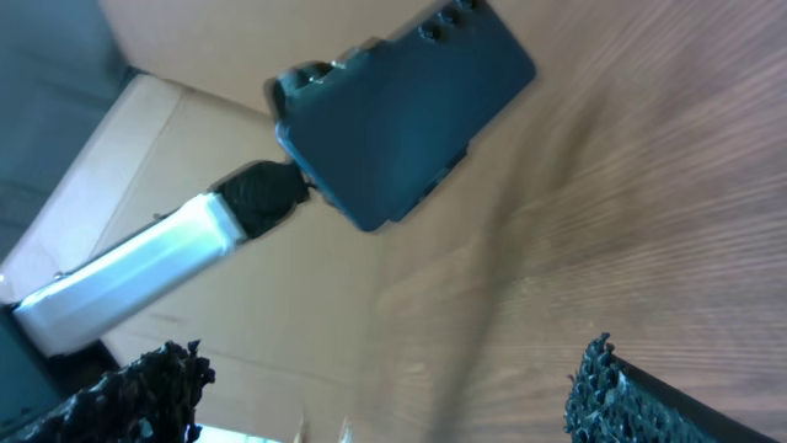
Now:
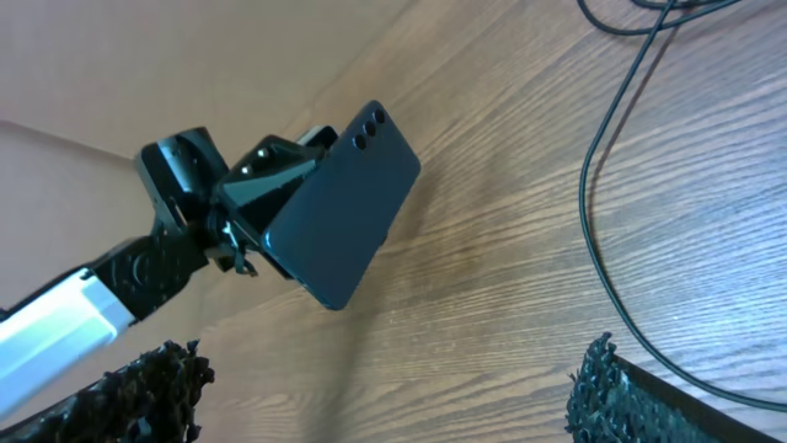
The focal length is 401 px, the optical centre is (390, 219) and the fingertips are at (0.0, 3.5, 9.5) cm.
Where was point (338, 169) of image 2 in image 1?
[395, 62]
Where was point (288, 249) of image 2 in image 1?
[304, 146]
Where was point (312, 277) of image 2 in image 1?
[337, 185]
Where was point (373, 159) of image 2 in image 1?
[453, 54]
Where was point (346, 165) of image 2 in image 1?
[407, 58]
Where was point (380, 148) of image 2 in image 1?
[468, 42]
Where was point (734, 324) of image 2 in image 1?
out of view
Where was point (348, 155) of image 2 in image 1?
[414, 48]
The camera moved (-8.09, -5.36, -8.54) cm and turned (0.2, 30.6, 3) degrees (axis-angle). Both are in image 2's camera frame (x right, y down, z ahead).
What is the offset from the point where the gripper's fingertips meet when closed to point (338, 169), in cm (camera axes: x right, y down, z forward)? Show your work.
Match in image 1: (395, 62)
Lens distortion: small
With the camera's turn undone = (395, 62) rotated by (-0.2, -30.6, -3) degrees = (149, 45)
Disparity in x = 149 - 338 = -189 px
Pixels from centre = 149 - 390 = -241 px
Depth = (focal length * move right - pixels from centre * move ahead) / disparity = (401 * (-8.09) - (-241) * (-8.54)) / (-189) = (-3244.09 - 2058.14) / (-189) = -5302.23 / (-189) = 28.1 cm
Right of the camera = (x - centre x) * depth / focal length = (338 - 390) * 28.1 / 401 = -3.6 cm
Down from the camera = (y - centre y) * depth / focal length = (169 - 219) * 28.1 / 401 = -3.5 cm
From the fingertips = (right, down, depth) - fingertips = (-3.6, -3.5, 28.1) - (0.0, 3.5, 9.5) = (-3.6, -7.0, 18.6) cm
Between the fingers? no
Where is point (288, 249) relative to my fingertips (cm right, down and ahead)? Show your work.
Match in image 1: (304, 146)
Lens distortion: small
With the camera's turn undone = (304, 146) rotated by (-0.2, -30.6, -3) degrees = (14, 136)
Disparity in x = 14 - 288 = -274 px
Pixels from centre = 14 - 390 = -376 px
Depth = (focal length * move right - pixels from centre * move ahead) / disparity = (401 * (-8.09) - (-376) * (-8.54)) / (-274) = (-3244.09 - 3211.04) / (-274) = -6455.13 / (-274) = 23.6 cm
Right of the camera = (x - centre x) * depth / focal length = (288 - 390) * 23.6 / 401 = -6.0 cm
Down from the camera = (y - centre y) * depth / focal length = (249 - 219) * 23.6 / 401 = 1.8 cm
From the fingertips = (right, down, depth) - fingertips = (-6.0, 1.8, 23.6) - (0.0, 3.5, 9.5) = (-6.0, -1.7, 14.1) cm
Between the fingers? no
